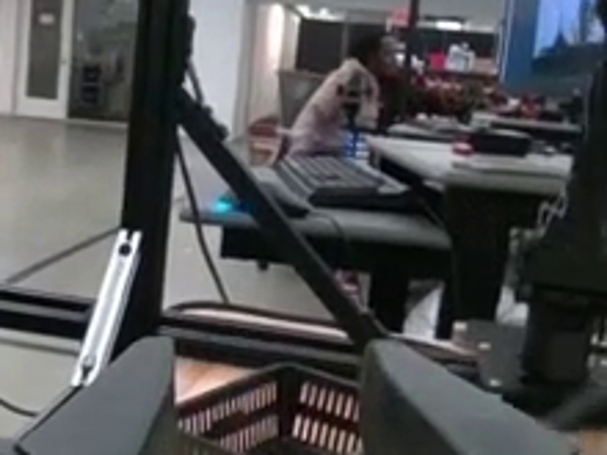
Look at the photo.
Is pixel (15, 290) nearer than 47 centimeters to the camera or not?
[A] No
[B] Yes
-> [A]
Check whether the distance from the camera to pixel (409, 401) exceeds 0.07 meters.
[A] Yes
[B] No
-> [A]
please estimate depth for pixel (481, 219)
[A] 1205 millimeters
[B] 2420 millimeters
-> [A]
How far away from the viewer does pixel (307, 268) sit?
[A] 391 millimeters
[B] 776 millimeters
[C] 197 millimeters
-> [B]
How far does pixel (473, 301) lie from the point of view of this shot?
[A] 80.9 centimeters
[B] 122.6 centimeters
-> [B]
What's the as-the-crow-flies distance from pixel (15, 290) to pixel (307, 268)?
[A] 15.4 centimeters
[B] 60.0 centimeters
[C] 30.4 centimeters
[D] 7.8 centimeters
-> [C]
